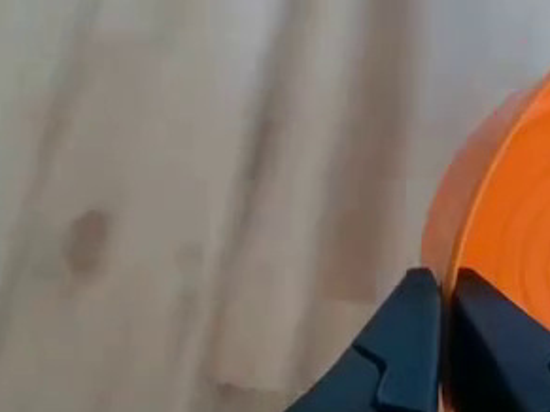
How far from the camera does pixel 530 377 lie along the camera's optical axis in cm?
6.3

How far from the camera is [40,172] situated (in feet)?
1.06

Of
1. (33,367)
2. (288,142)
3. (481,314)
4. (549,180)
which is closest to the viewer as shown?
(481,314)

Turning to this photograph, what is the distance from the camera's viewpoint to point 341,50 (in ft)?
1.15

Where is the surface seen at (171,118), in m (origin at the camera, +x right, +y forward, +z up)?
(-0.052, 0.335, 0.046)

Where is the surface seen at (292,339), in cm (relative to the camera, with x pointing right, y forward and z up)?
(1.0, 32.0, -6.8)

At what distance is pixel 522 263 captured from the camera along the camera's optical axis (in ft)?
0.44

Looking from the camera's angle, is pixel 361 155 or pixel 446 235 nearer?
pixel 446 235

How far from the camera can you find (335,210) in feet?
1.09

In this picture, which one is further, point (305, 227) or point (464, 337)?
point (305, 227)

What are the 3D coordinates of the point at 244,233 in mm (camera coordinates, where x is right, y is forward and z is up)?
(-14, 327, -14)

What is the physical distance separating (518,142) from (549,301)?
1.54 inches

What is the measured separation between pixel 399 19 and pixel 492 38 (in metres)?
0.06

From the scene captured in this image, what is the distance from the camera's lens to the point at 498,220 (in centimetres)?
13.2

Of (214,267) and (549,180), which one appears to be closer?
(549,180)

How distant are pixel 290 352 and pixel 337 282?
0.04 metres

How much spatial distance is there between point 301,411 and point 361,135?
0.957 feet

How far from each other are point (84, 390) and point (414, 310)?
25.7 cm

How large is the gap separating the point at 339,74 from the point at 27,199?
17.2 cm

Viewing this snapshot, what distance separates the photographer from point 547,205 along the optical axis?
0.14 metres

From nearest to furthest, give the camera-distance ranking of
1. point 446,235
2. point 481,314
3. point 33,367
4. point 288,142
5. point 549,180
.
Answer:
point 481,314
point 446,235
point 549,180
point 33,367
point 288,142

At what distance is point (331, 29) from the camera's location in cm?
35.4

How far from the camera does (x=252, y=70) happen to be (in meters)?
0.34
